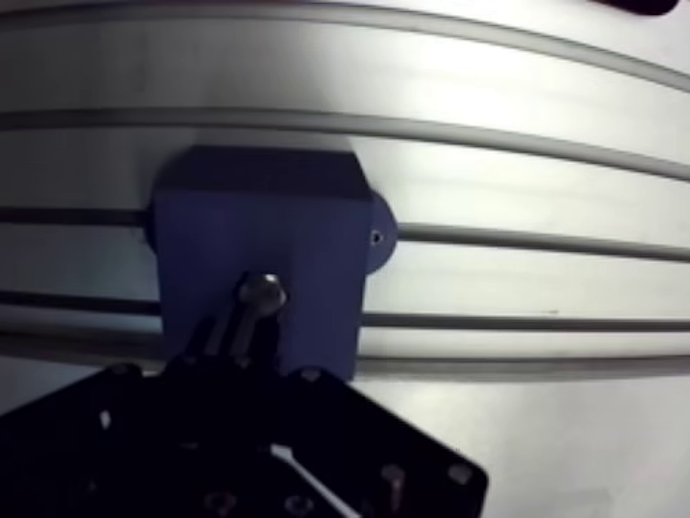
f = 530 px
<question>Checking: how far is pixel [518, 222] from my camera right now in meters? Leave out the unit.</question>
<answer>0.257</answer>
<question>Estimate the real-world distance between pixel [303, 335] and pixel [595, 197]. (in meters) Leave out the unit.</question>
<answer>0.170</answer>
<question>Range to pixel [580, 401] in meters? Leave out the unit.</question>
<answer>0.299</answer>
